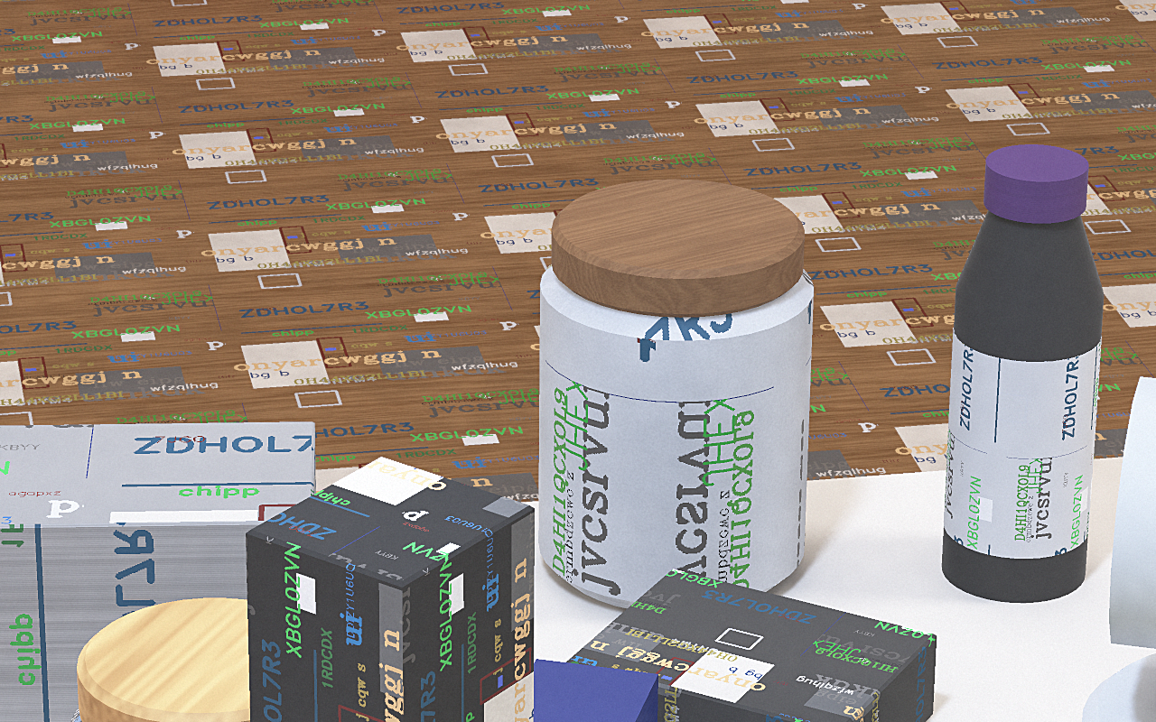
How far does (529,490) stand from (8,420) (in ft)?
1.232

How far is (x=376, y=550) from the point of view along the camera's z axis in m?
0.841

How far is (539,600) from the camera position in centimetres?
125.7

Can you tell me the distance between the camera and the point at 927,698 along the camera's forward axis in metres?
1.187

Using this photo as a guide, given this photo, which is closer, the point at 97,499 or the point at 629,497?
the point at 97,499

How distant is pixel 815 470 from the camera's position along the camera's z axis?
2832 millimetres

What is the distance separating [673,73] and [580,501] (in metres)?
2.317

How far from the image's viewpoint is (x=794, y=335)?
122.7 cm

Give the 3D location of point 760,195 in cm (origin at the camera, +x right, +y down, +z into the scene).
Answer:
(5.5, -5.0, 125.7)

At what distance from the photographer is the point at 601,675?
3.684 feet

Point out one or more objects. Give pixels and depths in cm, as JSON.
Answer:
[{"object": "bottle", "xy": [1024, 384], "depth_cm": 122.9}]

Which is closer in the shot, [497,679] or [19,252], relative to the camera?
[497,679]

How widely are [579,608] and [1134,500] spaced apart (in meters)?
0.233

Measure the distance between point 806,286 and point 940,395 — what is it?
5.630 feet

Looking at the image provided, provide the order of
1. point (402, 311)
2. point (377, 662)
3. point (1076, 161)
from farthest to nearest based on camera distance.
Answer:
point (402, 311) → point (1076, 161) → point (377, 662)

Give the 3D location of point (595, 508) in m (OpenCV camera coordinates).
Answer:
(0.005, 0.044, 1.238)

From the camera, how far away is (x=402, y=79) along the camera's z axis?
351.9cm

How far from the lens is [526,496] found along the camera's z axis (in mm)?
2790
